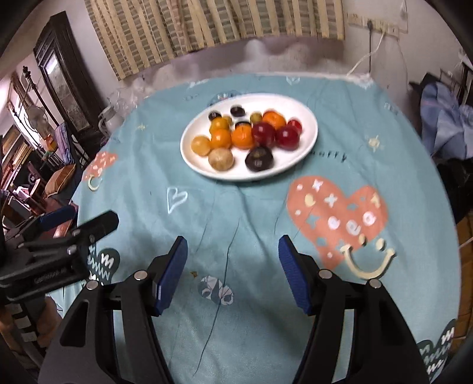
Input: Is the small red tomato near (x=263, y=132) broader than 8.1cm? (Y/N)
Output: N.
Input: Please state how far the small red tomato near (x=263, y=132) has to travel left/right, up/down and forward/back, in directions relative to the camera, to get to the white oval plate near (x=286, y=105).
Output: Right by 6.6cm, up by 9.2cm, forward by 7.5cm.
